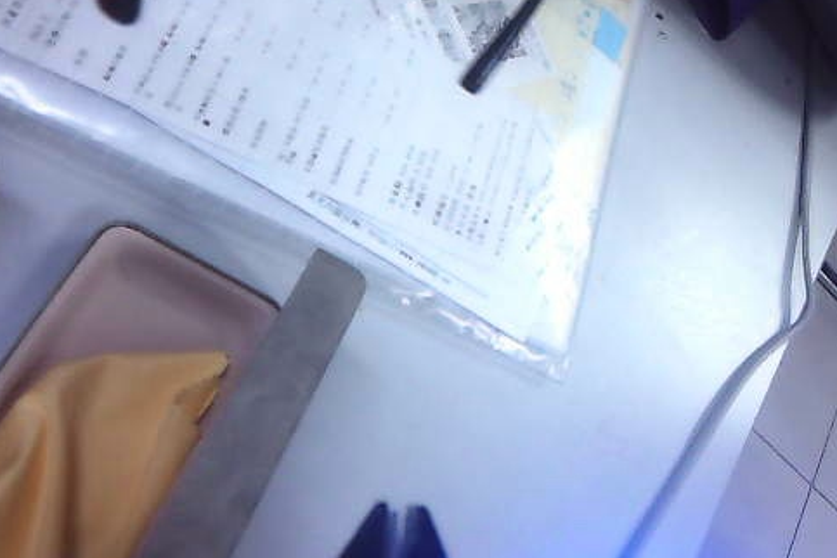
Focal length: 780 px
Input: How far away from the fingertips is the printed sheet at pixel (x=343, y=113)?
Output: 22 centimeters
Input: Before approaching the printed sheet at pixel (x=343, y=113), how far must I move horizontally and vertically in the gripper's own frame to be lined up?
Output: 4 centimeters to the left / 4 centimeters down
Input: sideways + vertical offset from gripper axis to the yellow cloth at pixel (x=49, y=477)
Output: 11 centimeters to the left / 10 centimeters down
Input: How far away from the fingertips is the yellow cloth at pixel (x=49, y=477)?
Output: 17 centimeters
